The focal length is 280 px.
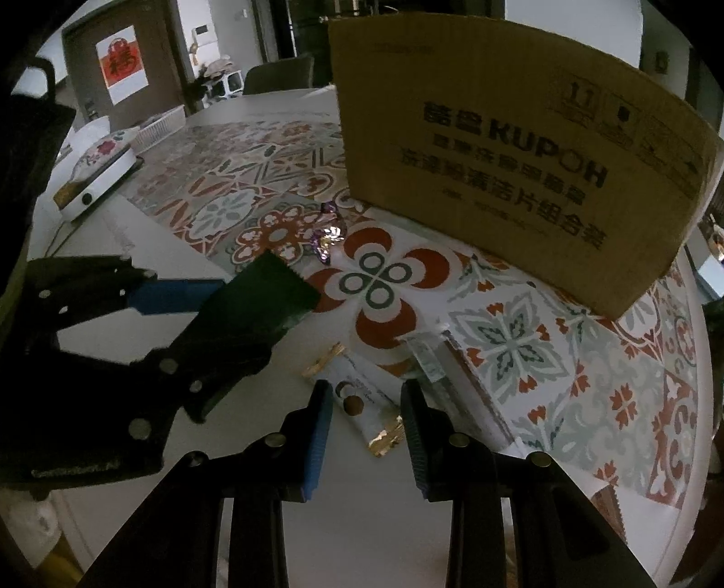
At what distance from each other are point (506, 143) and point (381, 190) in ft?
0.34

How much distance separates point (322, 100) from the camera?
508 mm

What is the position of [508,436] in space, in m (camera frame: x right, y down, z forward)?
(0.070, 0.066, 0.107)

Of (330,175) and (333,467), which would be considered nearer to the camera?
(333,467)

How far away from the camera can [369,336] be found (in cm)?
15.0

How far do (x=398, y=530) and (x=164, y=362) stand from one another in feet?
0.38

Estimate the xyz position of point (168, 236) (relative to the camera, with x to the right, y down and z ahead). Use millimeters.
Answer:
(-203, -64, 240)

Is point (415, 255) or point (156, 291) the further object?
point (415, 255)

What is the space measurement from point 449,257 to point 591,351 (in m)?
0.12

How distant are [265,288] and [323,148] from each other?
250 millimetres

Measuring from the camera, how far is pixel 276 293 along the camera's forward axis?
132 mm

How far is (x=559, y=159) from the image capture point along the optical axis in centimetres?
10.0

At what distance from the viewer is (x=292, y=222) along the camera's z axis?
0.22m

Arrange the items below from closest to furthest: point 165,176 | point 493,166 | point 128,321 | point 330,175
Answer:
point 493,166 < point 128,321 < point 330,175 < point 165,176

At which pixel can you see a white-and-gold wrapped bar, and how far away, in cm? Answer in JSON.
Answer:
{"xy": [362, 404], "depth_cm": 12.8}

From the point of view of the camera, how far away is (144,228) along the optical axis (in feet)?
0.87

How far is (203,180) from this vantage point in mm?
310

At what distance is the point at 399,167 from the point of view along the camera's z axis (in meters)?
0.17
